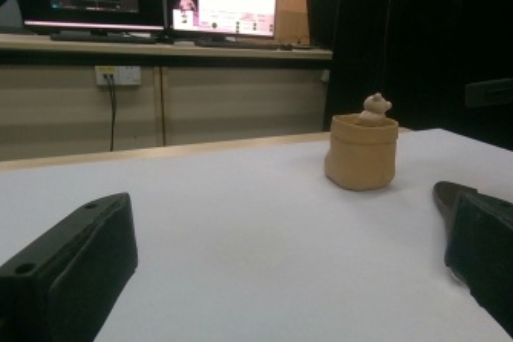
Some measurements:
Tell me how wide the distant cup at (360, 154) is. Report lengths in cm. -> 7.4 centimeters
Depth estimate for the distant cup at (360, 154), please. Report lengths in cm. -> 37.0 centimeters
